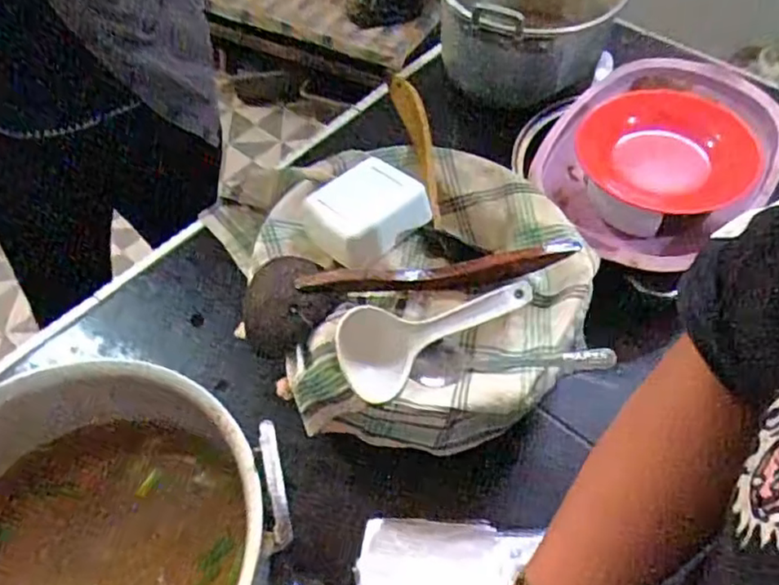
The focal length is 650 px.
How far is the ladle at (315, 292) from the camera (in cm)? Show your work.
Opposite edges: (255, 350), (577, 245)
Physical size ≈ 29.1 cm
Apparent size = √((577 - 255)² + (350 - 245)²) = 339 px
Depth = focal length · physical size / apparent size = 650 · 29.1 / 339 = 55.8 cm
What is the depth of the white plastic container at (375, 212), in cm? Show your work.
Opposite edges: (318, 248), (411, 176)
Physical size ≈ 11.1 cm
Apparent size = √((411 - 318)² + (248 - 176)²) = 118 px
Depth = focal length · physical size / apparent size = 650 · 11.1 / 118 = 61.1 cm
